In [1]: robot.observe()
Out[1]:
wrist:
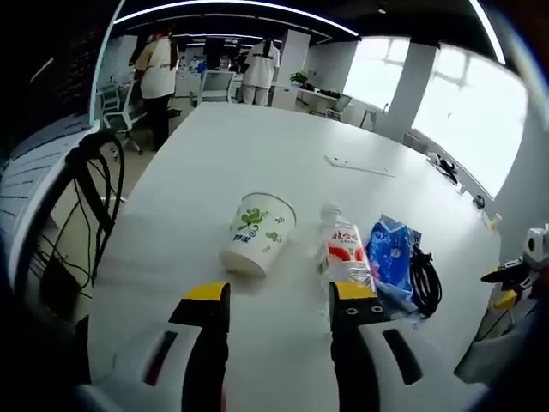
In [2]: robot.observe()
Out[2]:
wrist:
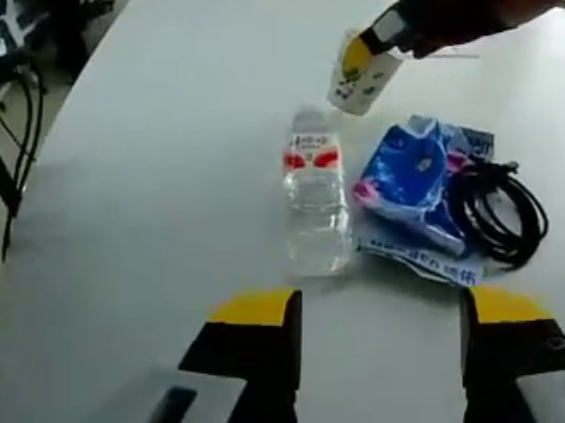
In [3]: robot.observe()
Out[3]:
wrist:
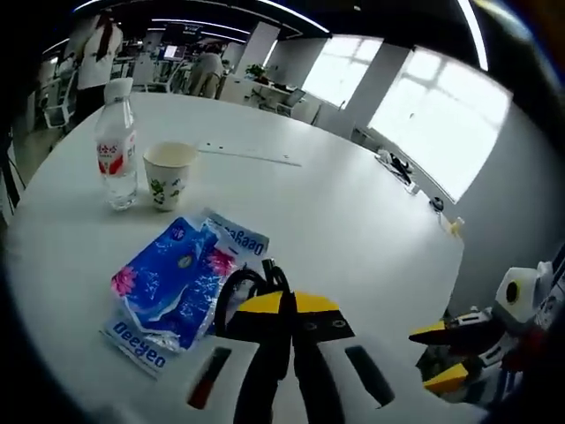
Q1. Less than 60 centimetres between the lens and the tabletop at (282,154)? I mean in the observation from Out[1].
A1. yes

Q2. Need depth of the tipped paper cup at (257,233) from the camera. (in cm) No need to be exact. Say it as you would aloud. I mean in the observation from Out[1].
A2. seventeen centimetres

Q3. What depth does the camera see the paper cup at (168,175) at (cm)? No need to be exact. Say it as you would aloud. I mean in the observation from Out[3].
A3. nineteen centimetres

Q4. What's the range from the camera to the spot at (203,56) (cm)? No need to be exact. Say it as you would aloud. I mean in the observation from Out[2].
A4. fifty-two centimetres

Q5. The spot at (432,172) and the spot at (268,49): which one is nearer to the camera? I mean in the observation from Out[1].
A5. the spot at (432,172)

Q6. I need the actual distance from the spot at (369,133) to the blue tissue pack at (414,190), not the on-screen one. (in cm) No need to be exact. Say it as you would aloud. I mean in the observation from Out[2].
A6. twelve centimetres

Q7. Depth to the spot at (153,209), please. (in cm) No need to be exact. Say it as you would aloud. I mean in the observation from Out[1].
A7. twenty-three centimetres

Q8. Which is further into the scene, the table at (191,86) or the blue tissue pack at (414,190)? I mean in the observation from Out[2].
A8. the table

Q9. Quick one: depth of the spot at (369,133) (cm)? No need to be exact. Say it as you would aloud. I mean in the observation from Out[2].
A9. thirty-nine centimetres

